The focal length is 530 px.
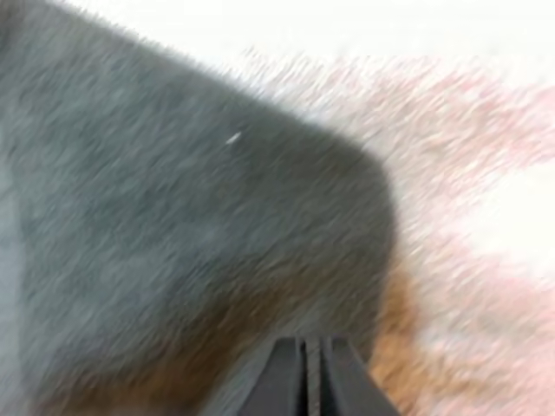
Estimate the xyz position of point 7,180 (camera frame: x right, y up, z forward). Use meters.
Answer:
(-0.118, 0.015, 0.228)

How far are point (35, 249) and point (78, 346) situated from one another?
7.1cm

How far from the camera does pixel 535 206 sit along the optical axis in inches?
9.54

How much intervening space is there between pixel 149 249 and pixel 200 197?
0.031 metres

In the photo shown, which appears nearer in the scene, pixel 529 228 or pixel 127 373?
pixel 127 373

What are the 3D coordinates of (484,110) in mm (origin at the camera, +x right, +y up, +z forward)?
(92, 49, 245)

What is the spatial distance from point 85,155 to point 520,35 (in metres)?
0.205

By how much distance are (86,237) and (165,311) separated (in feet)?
0.234

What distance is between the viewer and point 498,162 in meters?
0.243

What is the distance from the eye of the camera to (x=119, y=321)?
0.175 meters

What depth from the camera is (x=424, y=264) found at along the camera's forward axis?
0.237 meters

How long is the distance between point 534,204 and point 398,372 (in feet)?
0.322

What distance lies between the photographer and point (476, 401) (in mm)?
233

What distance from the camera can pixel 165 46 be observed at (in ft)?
0.790

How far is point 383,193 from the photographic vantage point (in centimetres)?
23.8

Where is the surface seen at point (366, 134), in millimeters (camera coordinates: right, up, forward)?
(38, 37, 241)

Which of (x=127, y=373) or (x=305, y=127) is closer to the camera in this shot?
(x=127, y=373)

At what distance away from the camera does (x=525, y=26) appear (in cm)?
24.9

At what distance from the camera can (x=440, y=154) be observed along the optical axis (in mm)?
242
